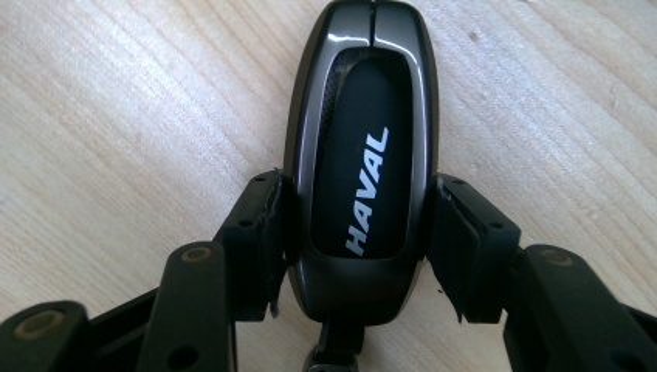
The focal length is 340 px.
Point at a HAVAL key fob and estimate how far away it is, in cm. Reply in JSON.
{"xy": [358, 168], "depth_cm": 8.1}
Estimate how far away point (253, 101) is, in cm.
10.0
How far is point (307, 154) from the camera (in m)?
0.079
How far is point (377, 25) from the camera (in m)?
0.073
